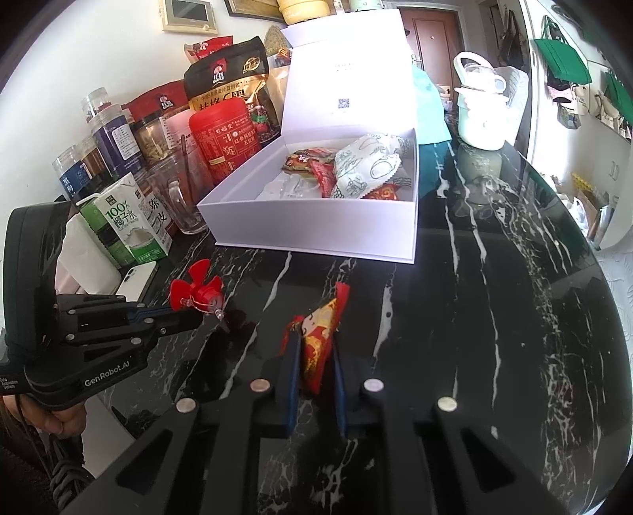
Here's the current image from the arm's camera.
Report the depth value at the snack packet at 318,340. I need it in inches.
It's about 4.3 inches away.
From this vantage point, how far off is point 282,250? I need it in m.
0.243 metres.
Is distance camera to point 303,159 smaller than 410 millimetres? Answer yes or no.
Yes
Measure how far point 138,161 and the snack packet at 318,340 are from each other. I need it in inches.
I get 13.8 inches.
